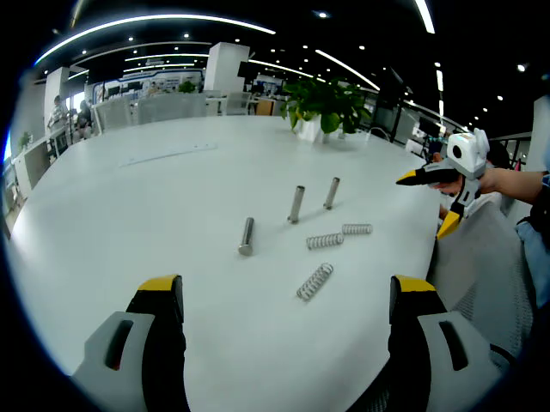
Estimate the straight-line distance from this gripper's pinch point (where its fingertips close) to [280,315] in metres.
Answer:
0.063

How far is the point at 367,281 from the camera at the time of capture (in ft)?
0.641

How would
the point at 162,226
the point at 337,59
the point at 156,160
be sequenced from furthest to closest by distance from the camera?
the point at 337,59
the point at 156,160
the point at 162,226

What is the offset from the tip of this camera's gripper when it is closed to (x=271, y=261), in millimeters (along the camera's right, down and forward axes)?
(-17, 14, 90)

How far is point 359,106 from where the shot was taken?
1.939 ft

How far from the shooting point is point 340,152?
0.683 m

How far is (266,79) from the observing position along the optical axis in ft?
17.044

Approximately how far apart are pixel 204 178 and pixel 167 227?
5.84 inches

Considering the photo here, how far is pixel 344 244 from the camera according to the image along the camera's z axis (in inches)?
9.79

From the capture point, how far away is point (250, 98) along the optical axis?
3170mm

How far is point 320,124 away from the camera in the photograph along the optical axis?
0.621 meters

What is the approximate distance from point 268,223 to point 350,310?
162 millimetres

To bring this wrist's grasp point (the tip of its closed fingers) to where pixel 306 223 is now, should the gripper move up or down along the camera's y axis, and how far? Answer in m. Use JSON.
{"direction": "up", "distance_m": 0.023}

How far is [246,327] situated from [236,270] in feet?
0.220

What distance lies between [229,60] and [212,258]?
5.590 metres

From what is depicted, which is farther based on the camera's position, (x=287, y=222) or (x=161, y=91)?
(x=161, y=91)

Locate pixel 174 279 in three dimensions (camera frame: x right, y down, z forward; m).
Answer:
(-0.065, 0.048, 0.088)

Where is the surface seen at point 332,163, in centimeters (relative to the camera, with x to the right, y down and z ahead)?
(15.4, -11.4, 54.2)

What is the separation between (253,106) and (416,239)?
4395 millimetres

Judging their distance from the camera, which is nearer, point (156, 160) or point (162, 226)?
point (162, 226)

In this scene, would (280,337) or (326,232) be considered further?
(326,232)

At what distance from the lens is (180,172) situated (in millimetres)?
350

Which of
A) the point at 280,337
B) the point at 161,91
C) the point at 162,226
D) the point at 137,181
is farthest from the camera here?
the point at 161,91

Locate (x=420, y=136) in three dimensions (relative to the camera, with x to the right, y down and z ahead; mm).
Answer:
(3970, -1820, 3875)

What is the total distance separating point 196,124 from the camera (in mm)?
761

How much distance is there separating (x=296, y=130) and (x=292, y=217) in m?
0.605

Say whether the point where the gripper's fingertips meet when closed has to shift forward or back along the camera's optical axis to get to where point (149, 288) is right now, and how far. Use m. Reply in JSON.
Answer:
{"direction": "back", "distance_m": 0.043}
